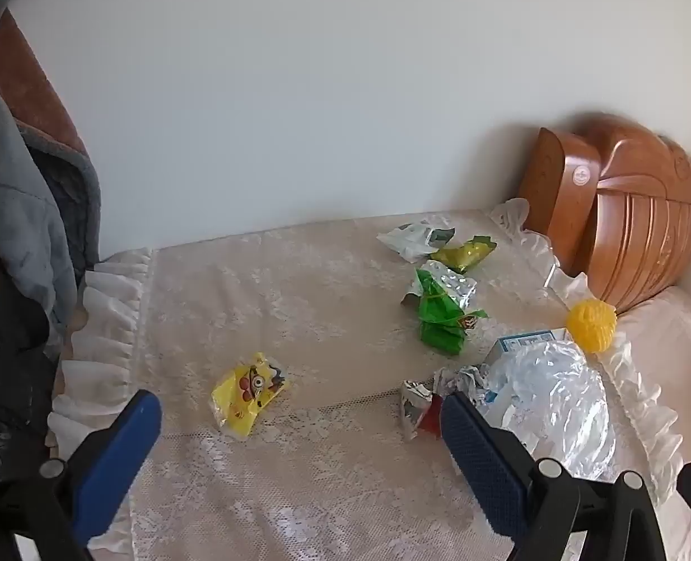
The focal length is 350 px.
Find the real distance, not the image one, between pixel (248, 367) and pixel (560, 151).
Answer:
554 millimeters.
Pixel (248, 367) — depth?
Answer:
288 millimeters.
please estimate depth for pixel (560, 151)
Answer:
457 millimeters.
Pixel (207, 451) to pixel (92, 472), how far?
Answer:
240 millimeters.
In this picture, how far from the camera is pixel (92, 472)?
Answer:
54 millimeters.
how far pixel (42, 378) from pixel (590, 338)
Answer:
647 millimeters.
